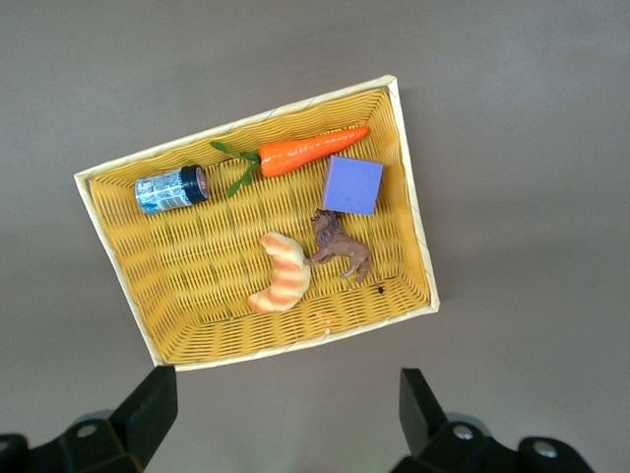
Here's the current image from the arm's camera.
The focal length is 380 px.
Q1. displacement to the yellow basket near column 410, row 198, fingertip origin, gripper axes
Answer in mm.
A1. right 123, up 73 and forward 290

